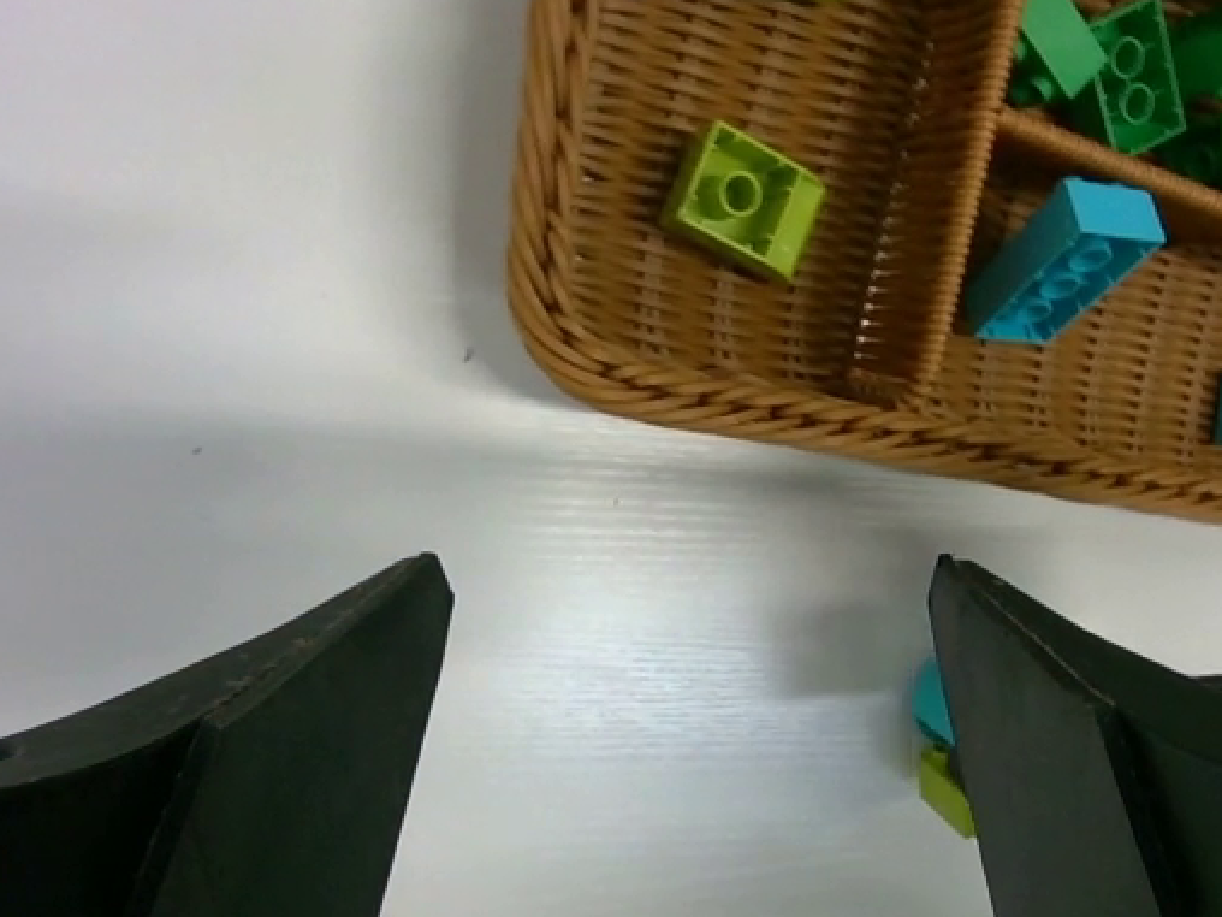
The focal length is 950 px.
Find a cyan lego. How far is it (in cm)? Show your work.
Location: (1086, 241)
Edges: (975, 333), (1138, 190)
Size in the image = √((1138 − 975)² + (333 − 190)²) = 217 px
Real size ≈ 6.8 cm
Distance = focal length × real size / size in the image = 950 × 6.8 / 217 = 29.8 cm
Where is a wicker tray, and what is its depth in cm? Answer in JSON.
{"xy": [876, 87], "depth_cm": 31.5}
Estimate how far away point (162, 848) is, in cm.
7.5
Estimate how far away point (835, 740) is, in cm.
36.0
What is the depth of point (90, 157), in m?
0.247
